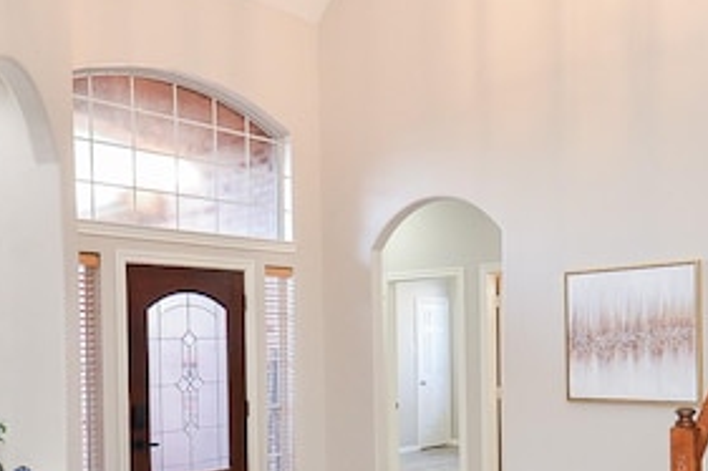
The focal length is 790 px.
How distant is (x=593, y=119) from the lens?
4.61 meters

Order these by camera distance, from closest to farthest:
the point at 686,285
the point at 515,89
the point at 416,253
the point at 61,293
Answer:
1. the point at 61,293
2. the point at 686,285
3. the point at 515,89
4. the point at 416,253

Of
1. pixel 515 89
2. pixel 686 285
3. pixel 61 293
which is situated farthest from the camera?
pixel 515 89

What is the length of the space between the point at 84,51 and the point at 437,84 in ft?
7.26

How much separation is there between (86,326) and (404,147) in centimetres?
242

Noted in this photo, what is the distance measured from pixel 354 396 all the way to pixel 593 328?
6.19 feet

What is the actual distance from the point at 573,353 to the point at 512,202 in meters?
0.99

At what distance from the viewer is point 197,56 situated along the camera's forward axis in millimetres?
5291

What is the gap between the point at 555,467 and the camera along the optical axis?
4.55m

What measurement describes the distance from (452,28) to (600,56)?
1.07 meters

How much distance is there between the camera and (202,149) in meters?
5.44

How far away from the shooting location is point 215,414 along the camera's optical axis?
5.18 m

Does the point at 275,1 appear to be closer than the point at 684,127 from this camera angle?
No

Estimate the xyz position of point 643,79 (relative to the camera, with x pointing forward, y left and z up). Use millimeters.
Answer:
(4445, -1525, 799)

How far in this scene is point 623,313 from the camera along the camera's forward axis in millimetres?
4348

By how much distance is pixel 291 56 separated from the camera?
596 centimetres

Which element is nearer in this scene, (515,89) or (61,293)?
(61,293)

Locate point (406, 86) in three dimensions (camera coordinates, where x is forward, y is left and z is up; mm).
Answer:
(5537, -342, 972)

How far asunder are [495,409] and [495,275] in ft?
3.54

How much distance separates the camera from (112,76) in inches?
194

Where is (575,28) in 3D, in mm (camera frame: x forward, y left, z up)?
(4723, -1231, 1129)

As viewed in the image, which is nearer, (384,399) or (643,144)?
(643,144)

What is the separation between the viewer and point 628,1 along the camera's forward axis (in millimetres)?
4546
